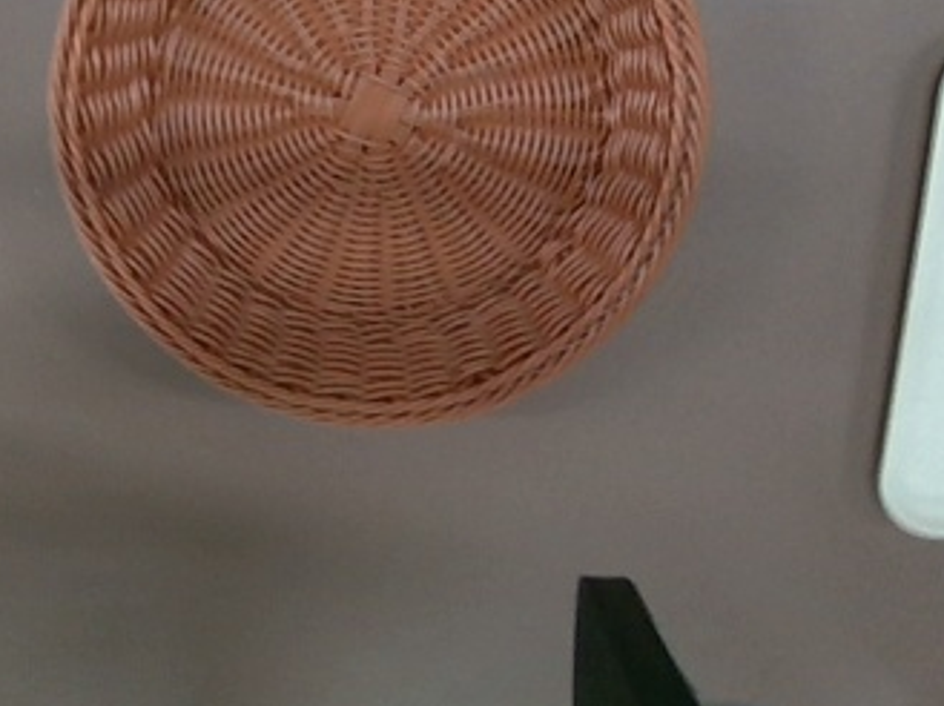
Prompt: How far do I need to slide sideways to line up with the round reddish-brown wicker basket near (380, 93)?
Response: 3.3 cm to the right

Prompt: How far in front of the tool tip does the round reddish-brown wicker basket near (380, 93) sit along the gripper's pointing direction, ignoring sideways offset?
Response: 38.7 cm

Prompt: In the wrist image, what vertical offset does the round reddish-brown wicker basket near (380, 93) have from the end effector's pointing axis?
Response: 5.8 cm up

